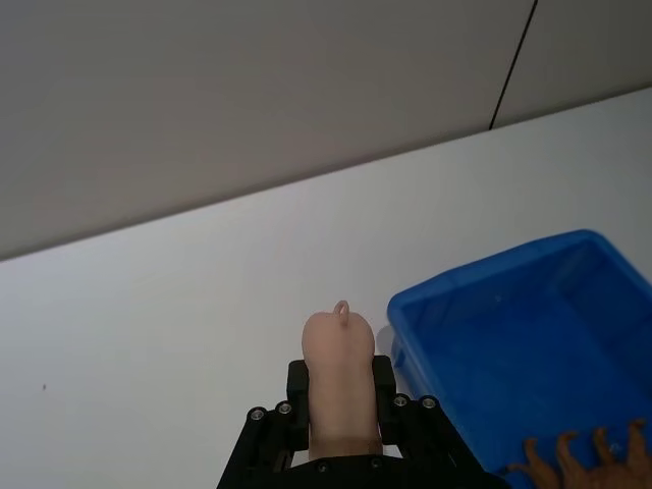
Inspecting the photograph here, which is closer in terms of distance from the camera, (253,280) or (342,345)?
(342,345)

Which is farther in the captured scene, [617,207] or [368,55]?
[617,207]

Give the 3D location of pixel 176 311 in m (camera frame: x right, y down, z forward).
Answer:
(-0.125, 0.060, 0.331)

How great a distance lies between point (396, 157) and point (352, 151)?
50 mm

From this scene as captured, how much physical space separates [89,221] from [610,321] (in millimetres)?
446

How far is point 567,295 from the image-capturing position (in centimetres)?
33.0

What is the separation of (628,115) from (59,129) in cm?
61.7

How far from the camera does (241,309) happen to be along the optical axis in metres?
0.334

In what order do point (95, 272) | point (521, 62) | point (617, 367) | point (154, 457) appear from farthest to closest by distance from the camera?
point (521, 62) → point (95, 272) → point (617, 367) → point (154, 457)

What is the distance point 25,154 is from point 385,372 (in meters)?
0.314

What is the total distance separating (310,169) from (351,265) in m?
0.128

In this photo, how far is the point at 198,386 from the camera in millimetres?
296

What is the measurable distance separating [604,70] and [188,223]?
526 mm

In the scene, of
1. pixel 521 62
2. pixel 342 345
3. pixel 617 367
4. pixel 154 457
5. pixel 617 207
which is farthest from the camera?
pixel 521 62

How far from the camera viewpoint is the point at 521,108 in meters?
0.494

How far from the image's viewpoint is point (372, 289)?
347 mm

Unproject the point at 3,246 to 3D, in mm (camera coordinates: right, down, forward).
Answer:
(-287, 7, 352)

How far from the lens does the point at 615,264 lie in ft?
0.926

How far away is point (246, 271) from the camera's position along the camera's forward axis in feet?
1.169

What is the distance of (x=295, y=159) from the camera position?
0.416m

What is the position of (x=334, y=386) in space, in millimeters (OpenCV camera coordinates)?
(3, 59, 160)

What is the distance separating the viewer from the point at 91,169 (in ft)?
1.098

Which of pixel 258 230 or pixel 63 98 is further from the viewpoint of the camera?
pixel 258 230
